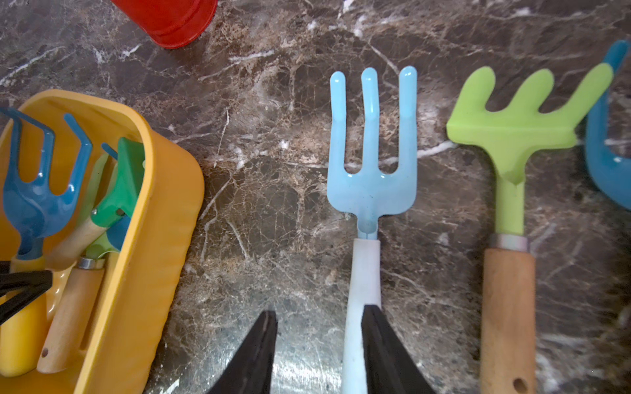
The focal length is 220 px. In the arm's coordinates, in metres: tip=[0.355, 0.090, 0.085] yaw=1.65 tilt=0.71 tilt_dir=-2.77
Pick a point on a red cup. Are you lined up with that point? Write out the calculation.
Red cup: at (167, 20)
Spot straight below the gripper: (343, 293)
Error right in the picture ≈ -0.160 m
Error up in the picture ≈ 0.230 m
Picture right, in the arm's axes = (cos(yaw), sin(yaw)) = (cos(1.65), sin(1.65)) = (-0.079, 0.997)
Picture up, in the arm's axes = (-sin(yaw), cos(yaw)) = (-0.997, -0.079)
Move = error right * picture right + error up * picture up = -0.160 * (-0.079, 0.997) + 0.230 * (-0.997, -0.079) = (-0.217, -0.178) m
Goal = tip + move = (0.355, 0.090) + (-0.217, -0.178) = (0.138, -0.088) m
Distance to move = sqrt((-0.217)^2 + (-0.178)^2) = 0.281 m
Lined up (within 0.02 m)? 0.281 >= 0.02, so no
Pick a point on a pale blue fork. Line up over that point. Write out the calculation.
Pale blue fork: at (371, 178)
Spot straight below the gripper: (343, 293)
Error right in the picture ≈ 0.023 m
Error up in the picture ≈ 0.078 m
Picture right, in the arm's axes = (cos(yaw), sin(yaw)) = (cos(1.65), sin(1.65)) = (-0.079, 0.997)
Picture up, in the arm's axes = (-sin(yaw), cos(yaw)) = (-0.997, -0.079)
Move = error right * picture right + error up * picture up = 0.023 * (-0.079, 0.997) + 0.078 * (-0.997, -0.079) = (-0.080, 0.017) m
Goal = tip + move = (0.355, 0.090) + (-0.080, 0.017) = (0.275, 0.107) m
Distance to move = sqrt((-0.080)^2 + 0.017^2) = 0.082 m
Lined up before moving (within 0.02 m)? 0.082 >= 0.02, so no
